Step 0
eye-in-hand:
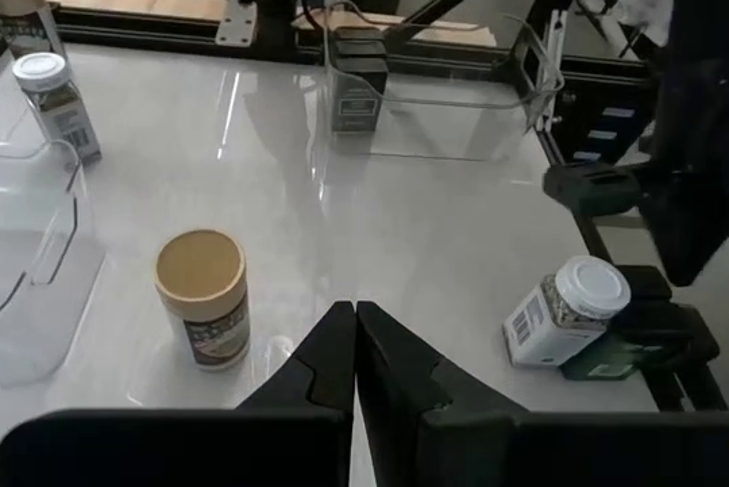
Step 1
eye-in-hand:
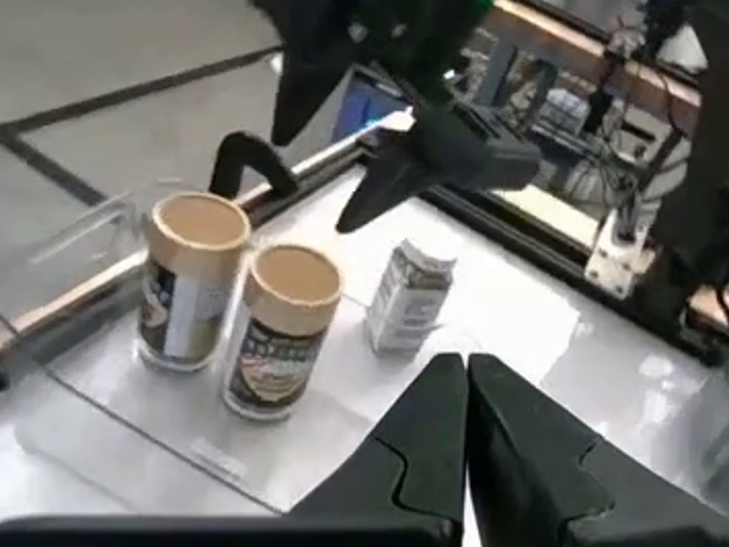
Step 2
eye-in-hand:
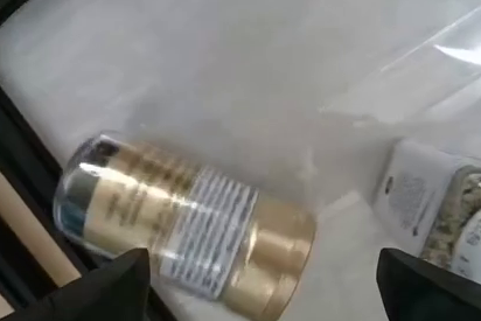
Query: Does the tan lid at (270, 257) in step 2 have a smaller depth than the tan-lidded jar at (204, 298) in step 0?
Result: yep
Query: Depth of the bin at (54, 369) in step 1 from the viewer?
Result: 0.432 metres
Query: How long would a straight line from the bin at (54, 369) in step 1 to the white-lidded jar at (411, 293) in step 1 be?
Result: 0.251 metres
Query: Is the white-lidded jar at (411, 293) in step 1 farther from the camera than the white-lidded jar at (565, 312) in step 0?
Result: yep
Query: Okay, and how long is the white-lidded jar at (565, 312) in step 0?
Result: 0.109 metres
